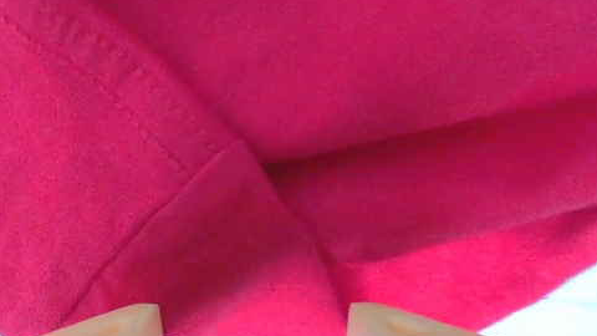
Give the depth of the red cloth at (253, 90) relative to the camera. Answer in cm. Answer: 9.4
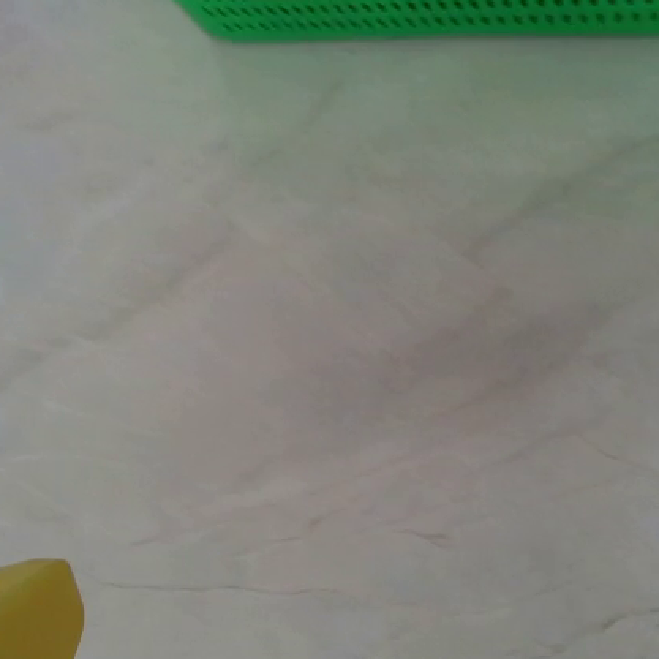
Give the depth of the basket at (237, 5) relative to the camera. Answer in cm. Answer: 31.0
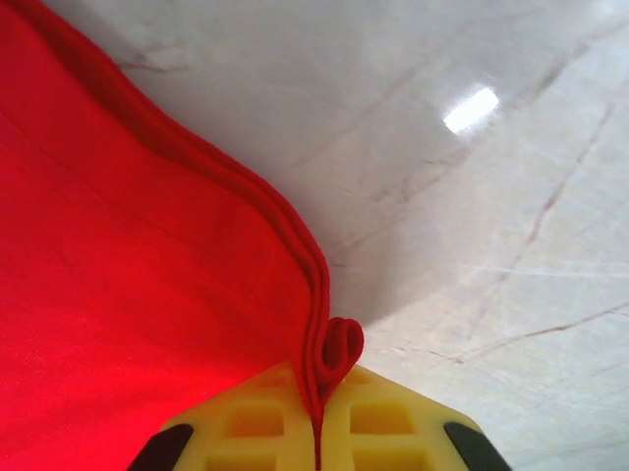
Give the depth of the red cloth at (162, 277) relative to the camera. Answer in cm. Answer: 8.2
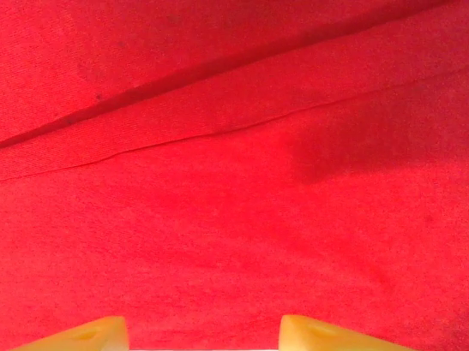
Give the depth of the red cloth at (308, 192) relative to the camera. Answer in cm. Answer: 12.1
